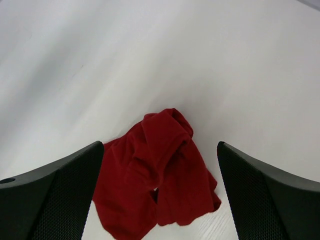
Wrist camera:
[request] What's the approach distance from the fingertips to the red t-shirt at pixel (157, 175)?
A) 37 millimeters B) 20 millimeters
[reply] A) 37 millimeters
